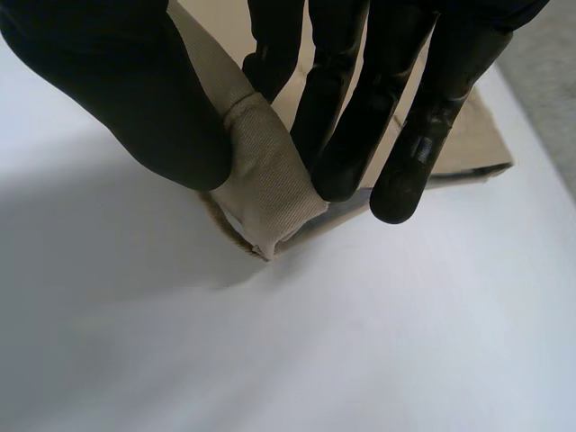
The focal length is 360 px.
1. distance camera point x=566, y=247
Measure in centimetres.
48.9 centimeters.
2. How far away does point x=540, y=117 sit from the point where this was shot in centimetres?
55.7 centimeters.
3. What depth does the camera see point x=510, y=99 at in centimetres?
56.4 centimeters.
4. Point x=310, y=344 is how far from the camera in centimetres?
17.7 centimeters.
